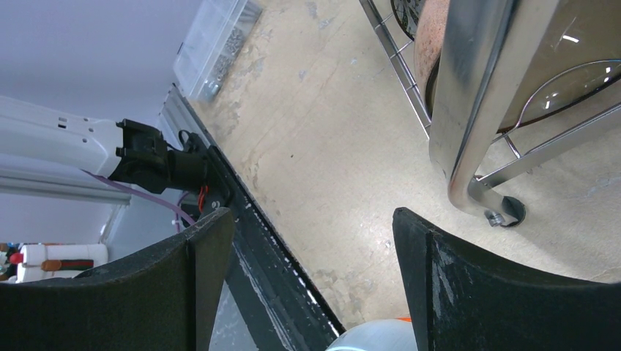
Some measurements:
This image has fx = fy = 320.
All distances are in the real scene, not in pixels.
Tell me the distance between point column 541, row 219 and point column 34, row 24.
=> approximately 768 mm
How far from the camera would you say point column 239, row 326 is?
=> approximately 419 mm
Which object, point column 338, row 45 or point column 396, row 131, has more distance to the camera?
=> point column 338, row 45
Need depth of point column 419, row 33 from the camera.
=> approximately 155 mm
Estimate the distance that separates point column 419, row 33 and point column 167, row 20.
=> approximately 649 mm
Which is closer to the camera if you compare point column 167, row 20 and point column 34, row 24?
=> point column 34, row 24
